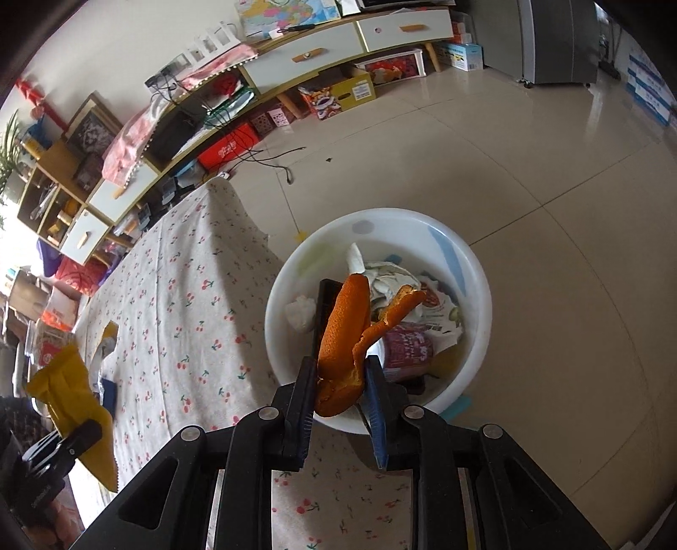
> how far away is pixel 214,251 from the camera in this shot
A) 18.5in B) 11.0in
B)
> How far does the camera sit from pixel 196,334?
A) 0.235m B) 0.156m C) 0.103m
A)
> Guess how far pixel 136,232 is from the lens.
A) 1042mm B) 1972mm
A)
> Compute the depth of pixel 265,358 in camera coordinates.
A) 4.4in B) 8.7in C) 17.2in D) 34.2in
B)
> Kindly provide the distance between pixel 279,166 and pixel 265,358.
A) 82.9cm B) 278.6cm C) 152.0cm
A)
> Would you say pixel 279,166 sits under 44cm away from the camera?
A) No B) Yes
A)
